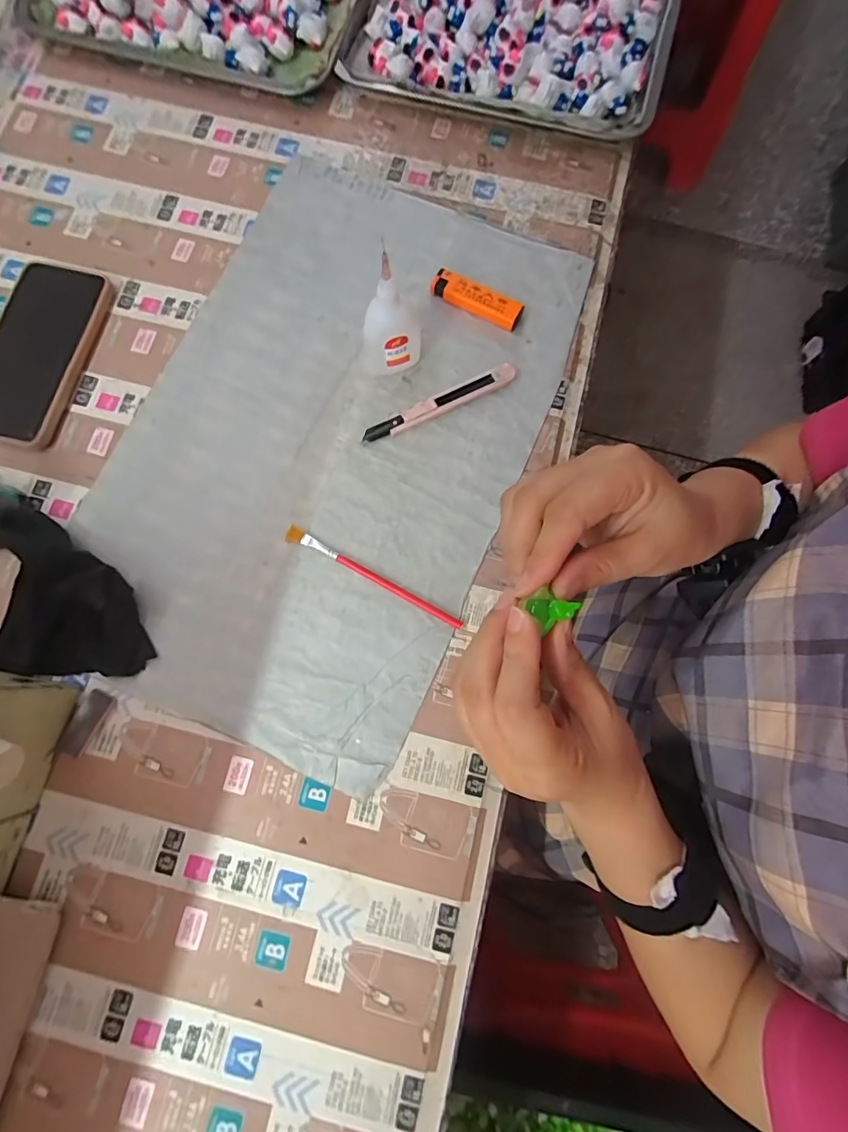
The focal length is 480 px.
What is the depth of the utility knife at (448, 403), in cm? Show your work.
Edges: (361, 440), (516, 370)
Actual span across the line of sight ~ 13.9 cm
Span in the image = sqrt((516 - 361)**2 + (440 - 370)**2) = 170 px
Distance from the camera = focal length * actual span / span in the image = 480 * 13.9 / 170 = 39.2 cm
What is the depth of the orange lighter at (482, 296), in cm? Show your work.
Edges: (433, 280), (520, 320)
Actual span across the line of sight ~ 8.2 cm
Span in the image = sqrt((520 - 433)**2 + (320 - 280)**2) = 96 px
Distance from the camera = focal length * actual span / span in the image = 480 * 8.2 / 96 = 41.0 cm
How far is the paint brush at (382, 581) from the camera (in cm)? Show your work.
Edges: (286, 531), (463, 623)
Actual span across the line of sight ~ 15.1 cm
Span in the image = sqrt((463 - 286)**2 + (623 - 531)**2) = 199 px
Distance from the camera = focal length * actual span / span in the image = 480 * 15.1 / 199 = 36.4 cm
